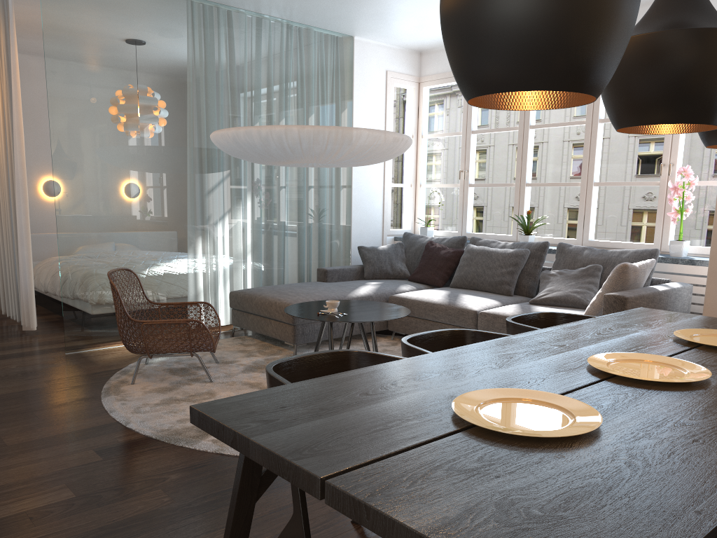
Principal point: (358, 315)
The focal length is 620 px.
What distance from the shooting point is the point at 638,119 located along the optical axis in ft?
5.67

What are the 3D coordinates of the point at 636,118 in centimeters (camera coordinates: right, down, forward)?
(78, -55, 173)

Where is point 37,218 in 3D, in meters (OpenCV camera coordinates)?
(-3.87, -1.17, 7.47)

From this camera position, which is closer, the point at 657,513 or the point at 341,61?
the point at 657,513

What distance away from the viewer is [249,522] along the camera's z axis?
1.66 m

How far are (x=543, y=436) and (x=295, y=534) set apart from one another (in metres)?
0.83

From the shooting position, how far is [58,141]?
14.7 feet

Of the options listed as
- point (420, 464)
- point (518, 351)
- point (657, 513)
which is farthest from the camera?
point (518, 351)

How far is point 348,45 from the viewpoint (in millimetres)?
6077

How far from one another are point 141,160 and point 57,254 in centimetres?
303

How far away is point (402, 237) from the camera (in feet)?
21.0

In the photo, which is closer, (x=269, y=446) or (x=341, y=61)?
(x=269, y=446)

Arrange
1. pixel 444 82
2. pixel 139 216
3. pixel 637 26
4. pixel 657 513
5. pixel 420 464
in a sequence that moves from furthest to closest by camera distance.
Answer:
pixel 444 82 > pixel 139 216 > pixel 637 26 > pixel 420 464 > pixel 657 513

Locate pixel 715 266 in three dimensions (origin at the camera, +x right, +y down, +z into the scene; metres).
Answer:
(2.24, -0.31, 3.88)

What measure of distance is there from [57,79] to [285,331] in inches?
96.1

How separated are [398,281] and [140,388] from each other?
2.80 meters

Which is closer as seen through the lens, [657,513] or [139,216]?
[657,513]

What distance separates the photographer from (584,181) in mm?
5467

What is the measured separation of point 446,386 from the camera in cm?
176

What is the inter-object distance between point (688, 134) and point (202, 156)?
58.3 m

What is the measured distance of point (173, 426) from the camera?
10.7 feet

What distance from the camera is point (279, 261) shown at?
5.91 m

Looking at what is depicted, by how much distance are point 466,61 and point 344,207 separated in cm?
512
